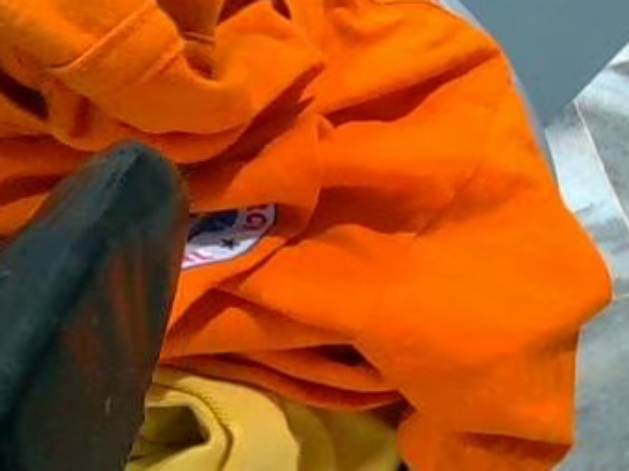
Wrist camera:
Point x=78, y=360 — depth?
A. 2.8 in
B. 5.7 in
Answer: A
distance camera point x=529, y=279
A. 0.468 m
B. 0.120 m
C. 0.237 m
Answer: C
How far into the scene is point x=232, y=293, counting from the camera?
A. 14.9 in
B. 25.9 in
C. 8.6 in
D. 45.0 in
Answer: C
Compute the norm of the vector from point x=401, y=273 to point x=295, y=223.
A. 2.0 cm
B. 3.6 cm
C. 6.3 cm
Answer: B
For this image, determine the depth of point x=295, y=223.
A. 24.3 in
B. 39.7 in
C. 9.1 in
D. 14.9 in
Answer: C
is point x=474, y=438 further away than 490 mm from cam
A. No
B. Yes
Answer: A
